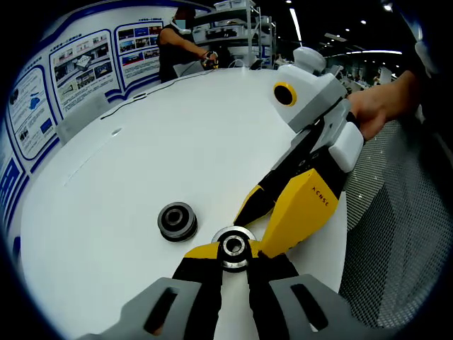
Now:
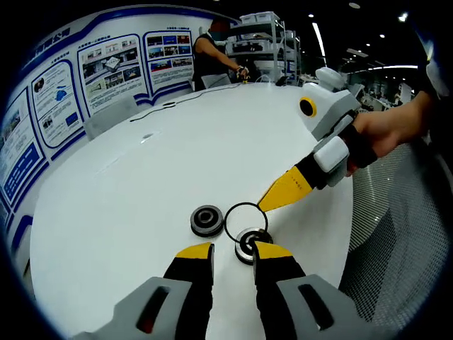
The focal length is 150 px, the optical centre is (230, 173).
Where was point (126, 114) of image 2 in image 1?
[97, 113]
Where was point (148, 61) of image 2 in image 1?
[120, 55]
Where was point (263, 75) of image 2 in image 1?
[237, 59]
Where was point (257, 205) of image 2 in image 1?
moved
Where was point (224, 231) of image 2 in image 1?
[197, 232]
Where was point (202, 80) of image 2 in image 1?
[174, 69]
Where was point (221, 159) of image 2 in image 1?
[192, 147]
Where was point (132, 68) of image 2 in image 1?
[103, 64]
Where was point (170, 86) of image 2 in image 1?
[143, 79]
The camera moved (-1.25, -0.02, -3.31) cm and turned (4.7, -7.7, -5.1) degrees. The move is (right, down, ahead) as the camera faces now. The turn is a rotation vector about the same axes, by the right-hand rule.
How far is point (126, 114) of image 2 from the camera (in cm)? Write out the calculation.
Same point in image 1: (97, 113)
Lens distortion: too large to triangulate
Estimated depth ≈ 81.1 cm
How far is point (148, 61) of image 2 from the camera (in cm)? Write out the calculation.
Same point in image 1: (120, 55)
Lens distortion: too large to triangulate
Estimated depth ≈ 147.8 cm
